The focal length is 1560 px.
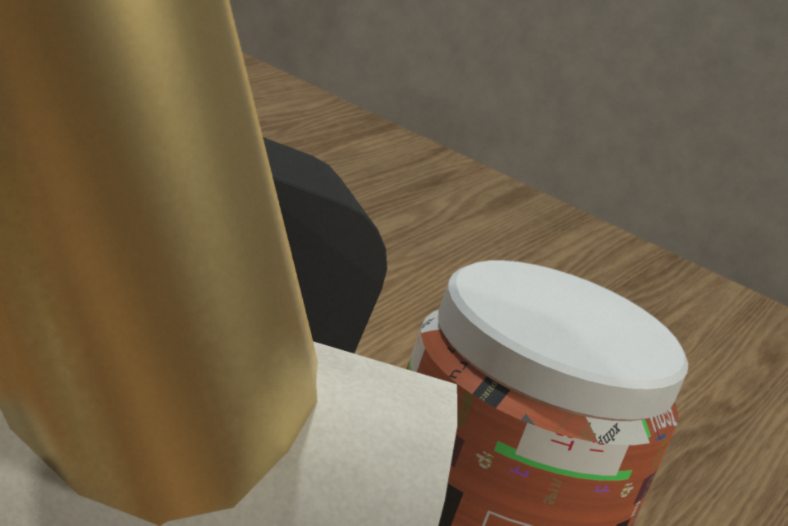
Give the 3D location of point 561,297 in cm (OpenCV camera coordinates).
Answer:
(5.6, 1.2, 52.0)

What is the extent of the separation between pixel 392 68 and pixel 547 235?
273.0 centimetres

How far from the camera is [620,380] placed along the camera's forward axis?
1.556 feet

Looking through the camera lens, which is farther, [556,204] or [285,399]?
[556,204]

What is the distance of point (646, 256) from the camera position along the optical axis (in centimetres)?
95.5

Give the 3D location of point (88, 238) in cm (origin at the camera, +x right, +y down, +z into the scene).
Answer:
(-3.2, -0.3, 16.5)

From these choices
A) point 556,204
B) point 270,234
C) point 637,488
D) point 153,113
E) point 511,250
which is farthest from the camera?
point 556,204

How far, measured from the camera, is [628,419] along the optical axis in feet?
1.579

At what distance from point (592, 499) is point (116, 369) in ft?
1.083

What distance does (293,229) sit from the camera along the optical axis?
33.4 cm

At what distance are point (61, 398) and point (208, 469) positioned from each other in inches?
0.79

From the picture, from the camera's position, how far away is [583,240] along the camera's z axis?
37.18 inches

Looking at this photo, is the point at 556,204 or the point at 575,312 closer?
the point at 575,312

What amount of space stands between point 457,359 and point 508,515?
51 mm

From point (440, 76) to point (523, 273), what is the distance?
10.239 feet

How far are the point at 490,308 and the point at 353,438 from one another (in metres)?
0.297

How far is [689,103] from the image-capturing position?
11.738 feet

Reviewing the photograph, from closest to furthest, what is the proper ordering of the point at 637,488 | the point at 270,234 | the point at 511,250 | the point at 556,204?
the point at 270,234, the point at 637,488, the point at 511,250, the point at 556,204

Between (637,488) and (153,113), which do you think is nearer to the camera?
(153,113)

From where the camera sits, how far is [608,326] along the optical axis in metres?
0.510

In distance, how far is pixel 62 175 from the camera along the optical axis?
160 mm

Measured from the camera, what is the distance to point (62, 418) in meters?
0.181

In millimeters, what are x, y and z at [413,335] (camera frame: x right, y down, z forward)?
(9, 34, 740)
